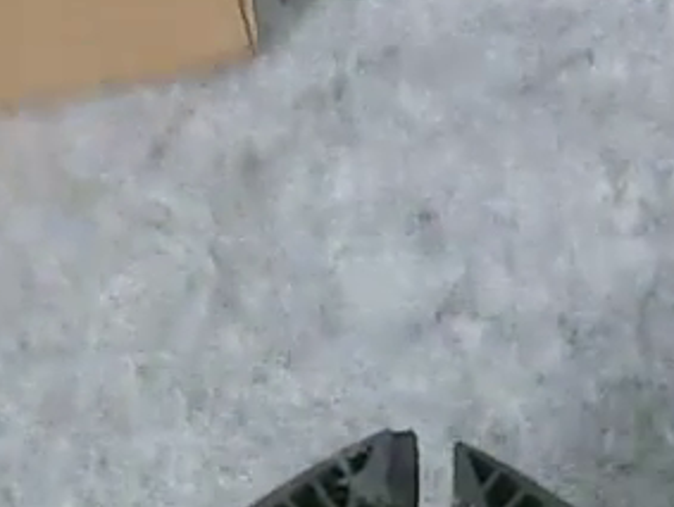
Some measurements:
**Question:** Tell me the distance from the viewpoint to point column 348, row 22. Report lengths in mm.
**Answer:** 293 millimetres

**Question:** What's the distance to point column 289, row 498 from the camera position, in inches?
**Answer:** 4.6 inches

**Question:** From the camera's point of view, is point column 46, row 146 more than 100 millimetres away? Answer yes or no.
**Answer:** yes

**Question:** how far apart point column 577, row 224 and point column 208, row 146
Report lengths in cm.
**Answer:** 9.4 centimetres

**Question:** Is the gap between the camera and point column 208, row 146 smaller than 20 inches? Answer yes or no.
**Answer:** yes

